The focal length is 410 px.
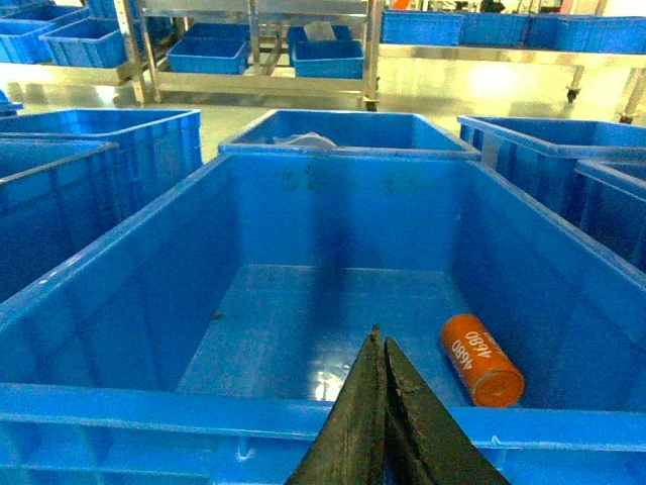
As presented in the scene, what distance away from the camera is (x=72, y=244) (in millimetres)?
470

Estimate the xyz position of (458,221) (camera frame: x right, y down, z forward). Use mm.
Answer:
(169, -40, 540)

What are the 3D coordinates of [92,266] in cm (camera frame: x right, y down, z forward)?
(-13.4, 0.8, 22.6)

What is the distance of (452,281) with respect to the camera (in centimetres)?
55.2

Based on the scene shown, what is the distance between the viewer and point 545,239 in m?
0.320

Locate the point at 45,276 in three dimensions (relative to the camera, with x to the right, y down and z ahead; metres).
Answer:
(-0.149, 0.013, 0.210)

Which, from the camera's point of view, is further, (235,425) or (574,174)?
(574,174)

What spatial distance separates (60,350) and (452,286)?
1.484 feet

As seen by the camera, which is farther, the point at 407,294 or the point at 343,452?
the point at 407,294

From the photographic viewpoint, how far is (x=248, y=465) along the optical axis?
135 millimetres

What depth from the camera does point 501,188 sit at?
0.413m

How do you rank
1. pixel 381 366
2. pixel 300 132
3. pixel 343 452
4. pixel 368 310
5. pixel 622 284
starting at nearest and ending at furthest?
pixel 343 452 < pixel 381 366 < pixel 622 284 < pixel 368 310 < pixel 300 132

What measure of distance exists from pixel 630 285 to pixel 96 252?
1.016ft

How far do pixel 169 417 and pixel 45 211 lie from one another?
399mm

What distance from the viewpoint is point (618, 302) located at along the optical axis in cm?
24.1

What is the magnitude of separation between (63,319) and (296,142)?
0.603 meters

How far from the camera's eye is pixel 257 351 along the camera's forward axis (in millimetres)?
424

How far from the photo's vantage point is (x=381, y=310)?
1.619 feet

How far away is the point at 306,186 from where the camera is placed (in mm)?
527

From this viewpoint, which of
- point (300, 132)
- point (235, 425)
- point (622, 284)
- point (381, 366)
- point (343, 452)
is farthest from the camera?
point (300, 132)

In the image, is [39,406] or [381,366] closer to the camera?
[381,366]

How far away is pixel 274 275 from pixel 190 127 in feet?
1.715

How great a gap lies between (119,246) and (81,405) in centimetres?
14.4
